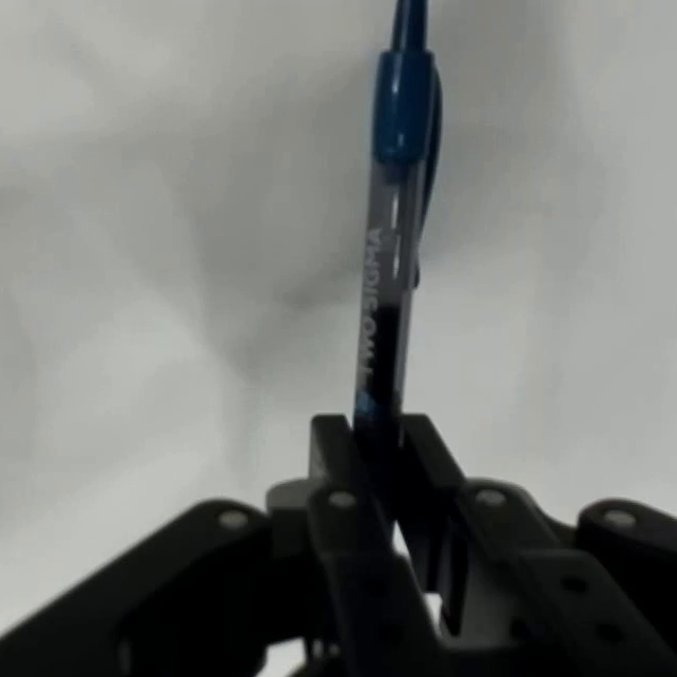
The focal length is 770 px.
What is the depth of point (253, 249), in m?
0.237
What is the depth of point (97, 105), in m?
0.226
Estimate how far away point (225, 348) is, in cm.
24.9
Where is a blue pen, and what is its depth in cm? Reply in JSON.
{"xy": [407, 109], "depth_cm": 14.7}
